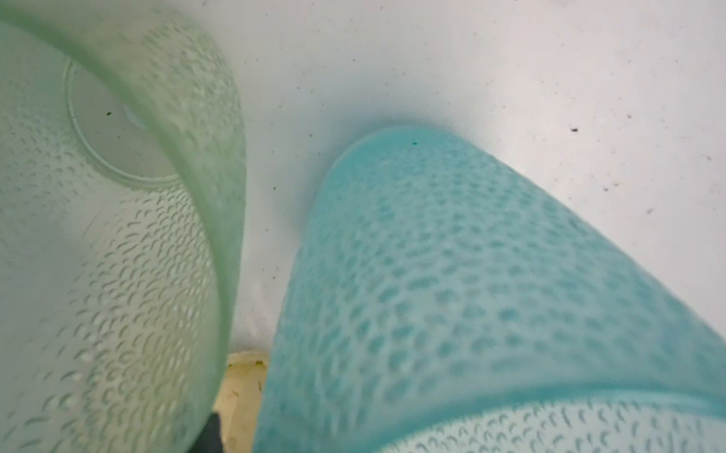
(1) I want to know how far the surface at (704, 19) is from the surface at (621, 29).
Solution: They're about 2.1 cm apart.
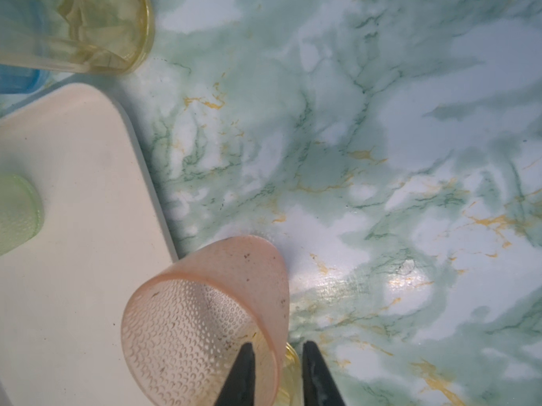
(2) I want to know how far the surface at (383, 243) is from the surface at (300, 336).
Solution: They're about 8.7 cm apart.
